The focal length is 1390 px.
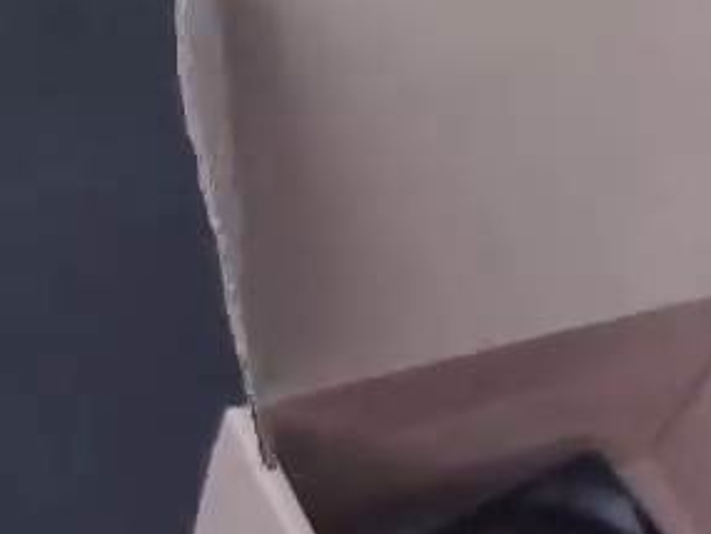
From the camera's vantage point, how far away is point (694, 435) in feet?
1.406

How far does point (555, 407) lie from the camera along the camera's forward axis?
1.298ft

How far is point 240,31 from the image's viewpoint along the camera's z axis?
31.1 centimetres

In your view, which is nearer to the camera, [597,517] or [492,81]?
[492,81]

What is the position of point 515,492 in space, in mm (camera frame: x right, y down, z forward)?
(47, 67, 404)

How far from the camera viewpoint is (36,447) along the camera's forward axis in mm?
397

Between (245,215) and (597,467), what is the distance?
15.3cm

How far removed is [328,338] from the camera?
1.081 feet

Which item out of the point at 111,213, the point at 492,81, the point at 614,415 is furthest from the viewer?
the point at 111,213

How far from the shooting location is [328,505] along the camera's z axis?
0.387 metres

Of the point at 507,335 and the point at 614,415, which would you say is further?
the point at 614,415

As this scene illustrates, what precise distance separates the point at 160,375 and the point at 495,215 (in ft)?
0.439

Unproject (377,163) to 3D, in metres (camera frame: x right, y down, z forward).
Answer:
(0.005, -0.025, 0.330)

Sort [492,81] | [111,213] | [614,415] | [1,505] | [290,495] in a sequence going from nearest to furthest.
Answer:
[290,495] < [492,81] < [1,505] < [614,415] < [111,213]

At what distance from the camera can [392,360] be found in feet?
1.113

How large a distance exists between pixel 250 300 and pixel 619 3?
0.126 metres

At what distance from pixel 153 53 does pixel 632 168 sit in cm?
23.6

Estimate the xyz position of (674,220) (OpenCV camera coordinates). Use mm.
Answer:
(86, -13, 367)

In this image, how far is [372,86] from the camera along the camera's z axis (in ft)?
1.073

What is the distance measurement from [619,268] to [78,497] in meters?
0.167

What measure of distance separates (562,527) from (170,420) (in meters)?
0.122

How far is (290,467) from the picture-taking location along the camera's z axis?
360 mm

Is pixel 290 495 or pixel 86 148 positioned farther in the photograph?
pixel 86 148
